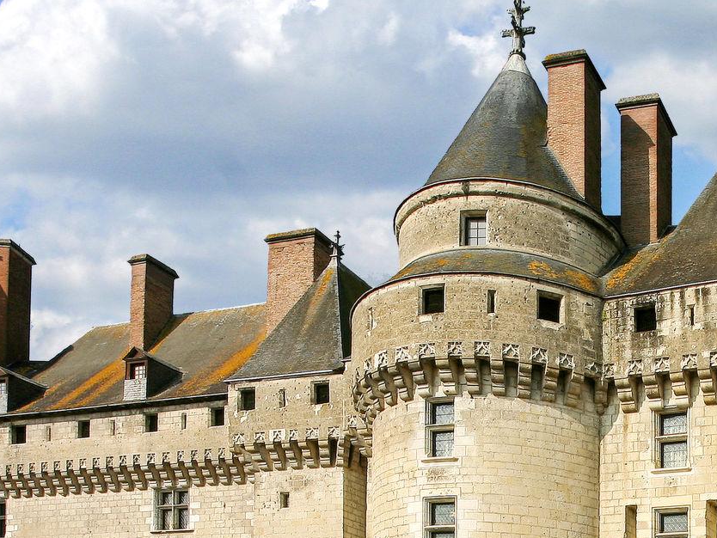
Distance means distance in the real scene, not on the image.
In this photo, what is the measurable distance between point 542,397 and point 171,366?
42.0ft

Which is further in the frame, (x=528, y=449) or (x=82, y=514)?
(x=82, y=514)

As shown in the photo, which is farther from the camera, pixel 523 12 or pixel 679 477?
pixel 523 12

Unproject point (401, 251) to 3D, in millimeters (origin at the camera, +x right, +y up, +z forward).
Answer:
(796, 312, 25310)

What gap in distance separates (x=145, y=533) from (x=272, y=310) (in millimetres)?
5591

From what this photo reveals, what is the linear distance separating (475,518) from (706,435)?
401cm

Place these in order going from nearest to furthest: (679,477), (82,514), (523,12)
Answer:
(679,477), (523,12), (82,514)

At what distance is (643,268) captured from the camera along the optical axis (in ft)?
78.8

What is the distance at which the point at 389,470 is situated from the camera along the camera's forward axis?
2284cm

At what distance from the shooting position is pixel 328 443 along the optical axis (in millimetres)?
26621

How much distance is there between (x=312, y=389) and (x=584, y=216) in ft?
21.6

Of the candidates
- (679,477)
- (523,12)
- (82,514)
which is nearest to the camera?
(679,477)

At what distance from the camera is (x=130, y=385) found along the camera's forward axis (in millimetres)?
31656

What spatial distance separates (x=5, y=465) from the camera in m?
32.6

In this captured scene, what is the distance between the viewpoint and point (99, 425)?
31481mm

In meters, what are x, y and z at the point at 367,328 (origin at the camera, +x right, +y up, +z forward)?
(0.17, -1.04, 23.69)

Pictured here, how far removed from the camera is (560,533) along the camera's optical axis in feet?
71.6

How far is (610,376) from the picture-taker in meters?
22.6

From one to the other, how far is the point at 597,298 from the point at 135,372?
12611mm

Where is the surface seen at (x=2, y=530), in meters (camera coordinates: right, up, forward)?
(-8.19, -6.09, 32.54)

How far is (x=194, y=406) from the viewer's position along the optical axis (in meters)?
30.1

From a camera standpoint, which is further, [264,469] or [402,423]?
[264,469]

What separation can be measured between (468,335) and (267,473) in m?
7.31
